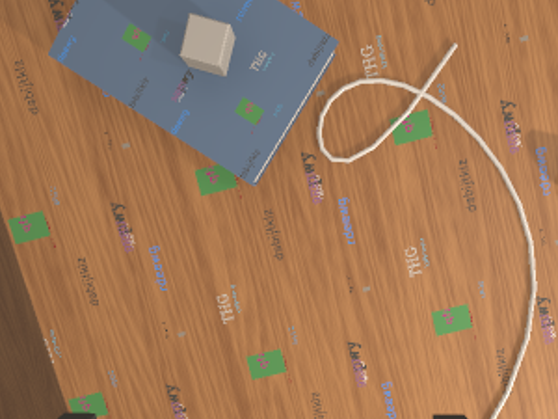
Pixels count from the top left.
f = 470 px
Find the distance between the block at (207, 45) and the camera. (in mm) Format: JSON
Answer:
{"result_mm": 344}
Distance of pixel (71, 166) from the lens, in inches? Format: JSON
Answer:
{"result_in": 16.1}
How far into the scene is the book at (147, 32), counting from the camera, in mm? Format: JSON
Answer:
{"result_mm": 375}
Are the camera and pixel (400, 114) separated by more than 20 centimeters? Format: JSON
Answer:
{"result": true}
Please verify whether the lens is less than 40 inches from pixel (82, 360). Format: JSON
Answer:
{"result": true}
